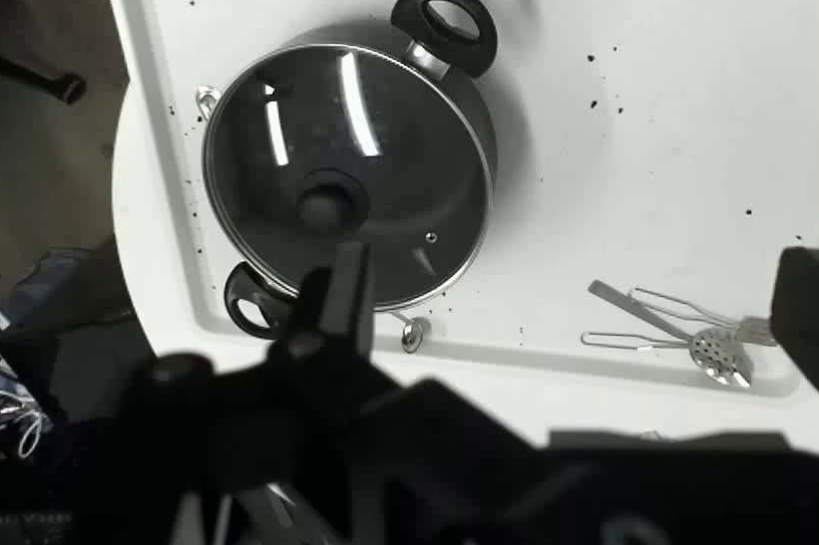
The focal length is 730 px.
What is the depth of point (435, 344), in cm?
80.8
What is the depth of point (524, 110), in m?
0.660
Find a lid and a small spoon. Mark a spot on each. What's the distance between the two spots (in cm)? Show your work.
Lid: pixel (392, 167), depth ~ 71.4 cm
Small spoon: pixel (412, 335), depth ~ 79.8 cm
Gap in the image plane ~ 18.1 cm
Depth gap = 79.8 - 71.4 = 8.4 cm
Distance = sqrt(gap in the image plane**2 + depth gap**2) = sqrt(18.1**2 + 8.4**2) = 20.0 cm
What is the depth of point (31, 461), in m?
1.536
